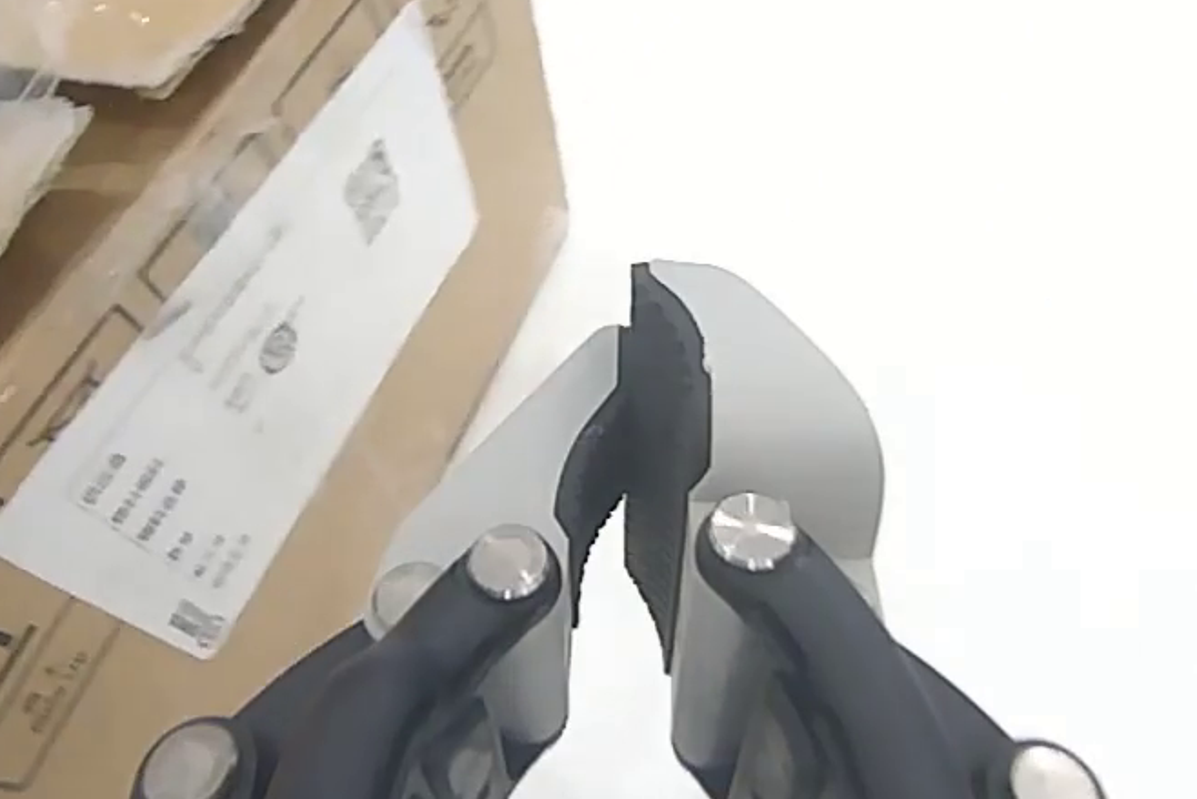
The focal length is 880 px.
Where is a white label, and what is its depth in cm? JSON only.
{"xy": [168, 495], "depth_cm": 15.9}
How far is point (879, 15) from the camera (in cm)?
37.5
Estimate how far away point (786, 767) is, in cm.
7.9
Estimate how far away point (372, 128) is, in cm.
18.5
